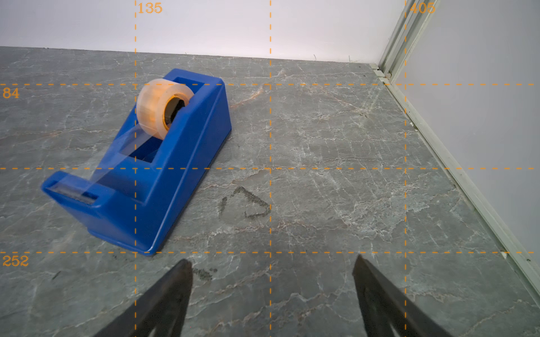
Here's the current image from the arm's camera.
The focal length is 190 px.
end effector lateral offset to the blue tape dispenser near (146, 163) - 92 mm to the left
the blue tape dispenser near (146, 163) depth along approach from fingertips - 64 mm
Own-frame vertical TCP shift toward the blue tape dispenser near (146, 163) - up
